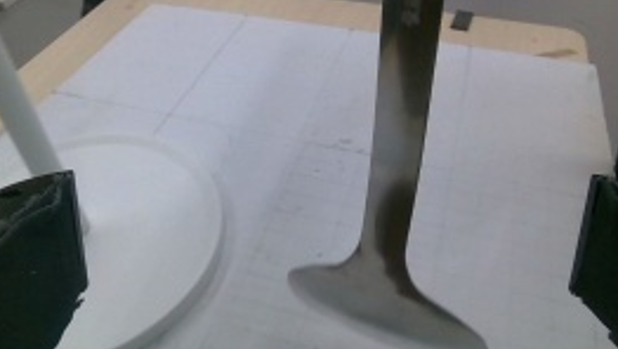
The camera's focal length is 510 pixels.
1. From where this photo was taken, how far away is point [605, 270]?
3.5 inches
2. Let me check the distance from point [272, 57] to point [154, 303].
11.9 inches
3. Going by depth from the camera, is point [154, 303] the nearer one relative to point [272, 57]?
Yes
4. Which of point [303, 255] and point [435, 152] is at the greater distance from the camera?
Point [435, 152]
5. How far back from the lens is point [359, 206]?
15.4 inches
